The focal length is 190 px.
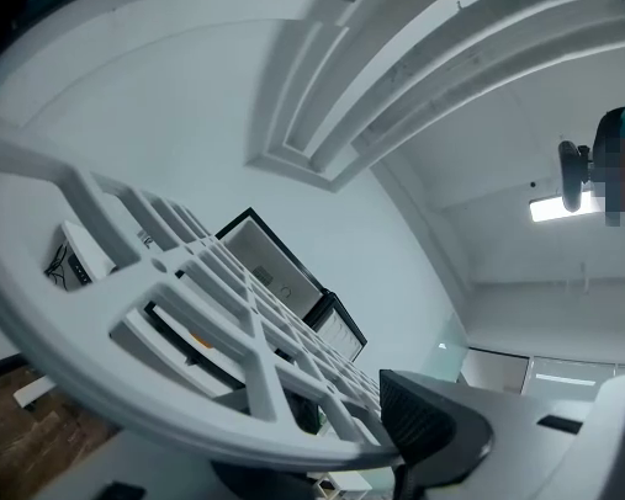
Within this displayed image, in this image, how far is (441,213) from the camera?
6.639ft

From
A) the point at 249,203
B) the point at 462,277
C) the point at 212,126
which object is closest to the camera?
the point at 212,126

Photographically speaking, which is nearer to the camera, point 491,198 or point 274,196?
point 274,196

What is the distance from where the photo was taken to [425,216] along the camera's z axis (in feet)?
6.252

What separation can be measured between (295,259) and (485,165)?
75.97 inches

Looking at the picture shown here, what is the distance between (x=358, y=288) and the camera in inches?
52.83

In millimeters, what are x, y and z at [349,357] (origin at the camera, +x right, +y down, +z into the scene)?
(159, 495, 749)

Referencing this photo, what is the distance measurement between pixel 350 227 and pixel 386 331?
924mm

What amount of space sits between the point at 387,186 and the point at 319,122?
37.30 inches

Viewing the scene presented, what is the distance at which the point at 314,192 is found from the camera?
1.366m

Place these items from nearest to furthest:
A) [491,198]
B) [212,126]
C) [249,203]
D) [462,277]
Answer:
[212,126], [249,203], [491,198], [462,277]

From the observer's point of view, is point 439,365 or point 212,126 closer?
point 212,126

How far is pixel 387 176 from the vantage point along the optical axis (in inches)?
69.13

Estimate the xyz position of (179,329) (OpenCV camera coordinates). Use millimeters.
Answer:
(-421, 228, 496)

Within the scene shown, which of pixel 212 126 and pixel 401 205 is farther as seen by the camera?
pixel 401 205

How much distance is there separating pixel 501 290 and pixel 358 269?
2.459 metres

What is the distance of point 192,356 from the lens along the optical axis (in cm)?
48.2

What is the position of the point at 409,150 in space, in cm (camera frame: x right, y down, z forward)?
(98.4, -109.4, 171.8)

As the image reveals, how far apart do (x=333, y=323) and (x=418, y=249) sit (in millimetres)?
1507

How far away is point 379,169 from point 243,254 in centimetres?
155.3

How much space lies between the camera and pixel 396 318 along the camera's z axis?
4.710 ft

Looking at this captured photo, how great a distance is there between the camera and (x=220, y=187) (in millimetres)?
1097

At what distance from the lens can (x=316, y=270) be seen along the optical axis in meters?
1.237
